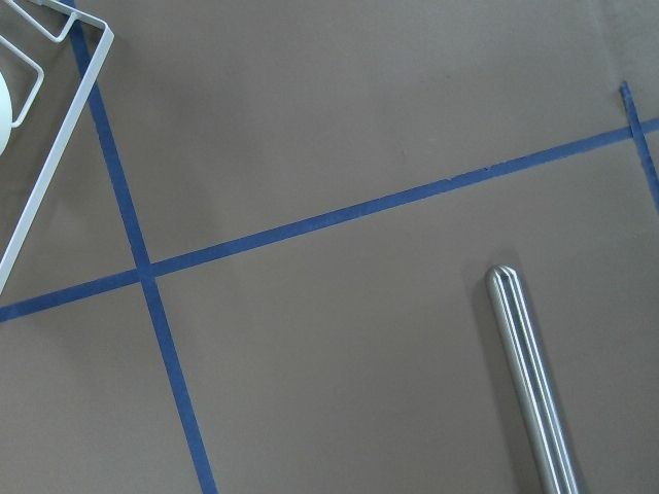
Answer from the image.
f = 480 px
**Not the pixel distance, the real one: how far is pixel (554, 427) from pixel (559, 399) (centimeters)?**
2.1 centimetres.

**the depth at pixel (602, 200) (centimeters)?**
38.4 centimetres.

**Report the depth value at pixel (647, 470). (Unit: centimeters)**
37.5 centimetres.

